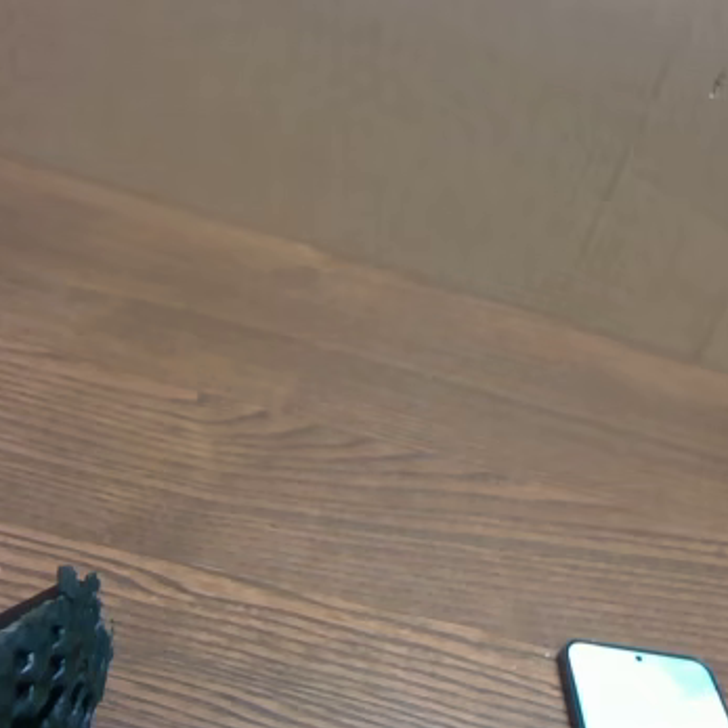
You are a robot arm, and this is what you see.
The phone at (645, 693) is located 247 mm from the end effector's fingertips.
